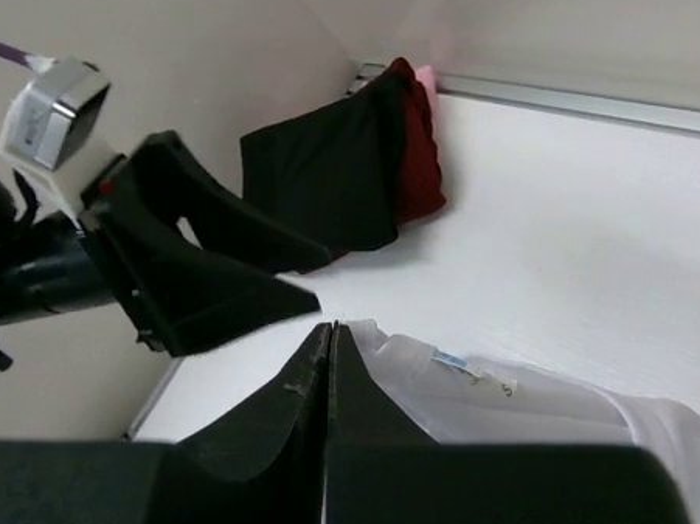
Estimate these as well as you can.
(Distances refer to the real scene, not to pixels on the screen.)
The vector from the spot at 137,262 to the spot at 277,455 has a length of 26.1 cm.
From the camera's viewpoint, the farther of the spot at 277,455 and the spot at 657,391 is the spot at 657,391.
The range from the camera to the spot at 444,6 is 68.2 cm.
